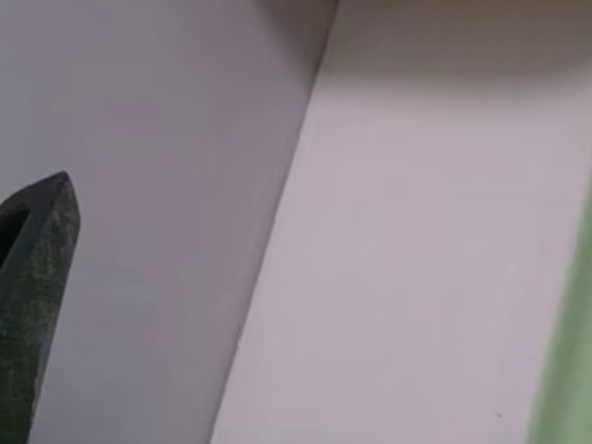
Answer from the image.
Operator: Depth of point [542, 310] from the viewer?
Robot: The depth is 0.303 m.
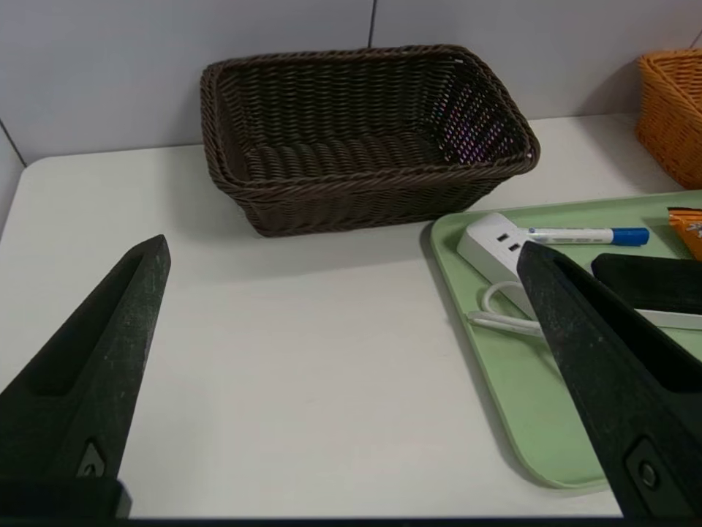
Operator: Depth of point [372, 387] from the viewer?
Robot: The depth is 0.382 m.
